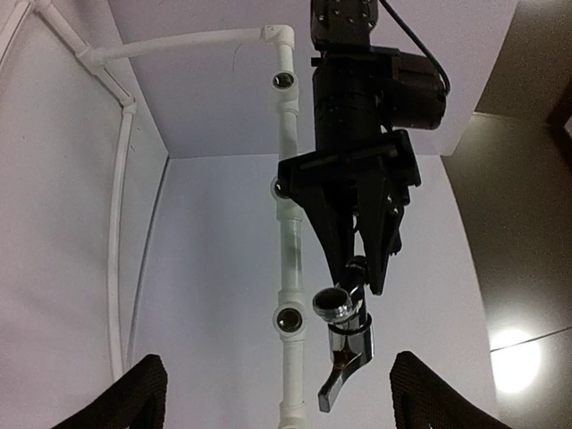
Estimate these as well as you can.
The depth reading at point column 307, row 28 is 61.0 cm.
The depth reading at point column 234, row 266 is 77.6 cm.
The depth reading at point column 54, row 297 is 39.6 cm.
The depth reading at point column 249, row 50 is 66.0 cm.
